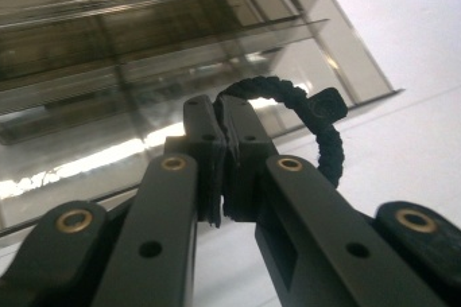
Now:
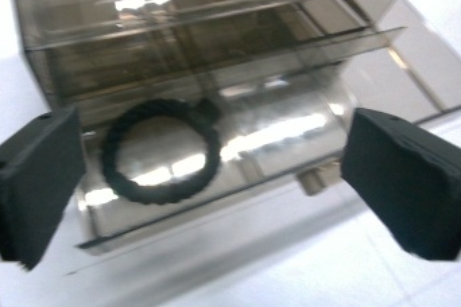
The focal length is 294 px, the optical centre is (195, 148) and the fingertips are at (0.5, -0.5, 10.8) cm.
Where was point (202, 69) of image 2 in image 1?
[124, 58]
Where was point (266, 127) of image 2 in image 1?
[180, 119]
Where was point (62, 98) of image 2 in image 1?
out of view
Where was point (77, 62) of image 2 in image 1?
out of view
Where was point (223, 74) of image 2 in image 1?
[143, 64]
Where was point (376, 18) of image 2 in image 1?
[308, 7]
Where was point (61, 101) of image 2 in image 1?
out of view
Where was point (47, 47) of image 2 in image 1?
out of view
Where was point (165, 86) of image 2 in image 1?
[78, 77]
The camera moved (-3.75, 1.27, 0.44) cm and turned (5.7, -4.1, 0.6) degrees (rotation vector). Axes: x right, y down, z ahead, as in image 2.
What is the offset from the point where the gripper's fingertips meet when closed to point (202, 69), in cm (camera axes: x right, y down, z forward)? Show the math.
In image 1: (124, 58)
Lens distortion: small
With the camera's turn undone = (124, 58) rotated by (-5.7, 4.1, -0.6) degrees = (147, 91)
Disparity in x = 147 - 202 = -55 px
Pixels from centre = 147 - 195 = -48 px
Depth = (focal length * move right - pixels from centre * move ahead) / disparity = (294 * (-3.75) - (-48) * 0.44) / (-55) = (-1102.5 - (-21.12)) / (-55) = -1081.38 / (-55) = 19.7 cm
Right of the camera = (x - centre x) * depth / focal length = (202 - 195) * 19.7 / 294 = 0.5 cm
Down from the camera = (y - centre y) * depth / focal length = (69 - 148) * 19.7 / 294 = -5.3 cm
Offset = (right, down, depth) - fingertips = (0.5, -5.3, 19.7) - (0.5, -0.5, 10.8) = (0.0, -4.8, 8.9) cm
Between the fingers? no
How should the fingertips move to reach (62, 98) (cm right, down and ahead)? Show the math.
In image 1: out of view, so can't triangulate
Depth by eye: about 15.6 cm
Right of the camera = (x - centre x) * depth / focal length = (62 - 195) * 15.6 / 294 = -7.1 cm
Down from the camera = (y - centre y) * depth / focal length = (98 - 148) * 15.6 / 294 = -2.7 cm
Offset = (right, down, depth) - fingertips = (-7.1, -2.7, 15.6) - (0.5, -0.5, 10.8) = (-7.6, -2.2, 4.8) cm
Between the fingers? no
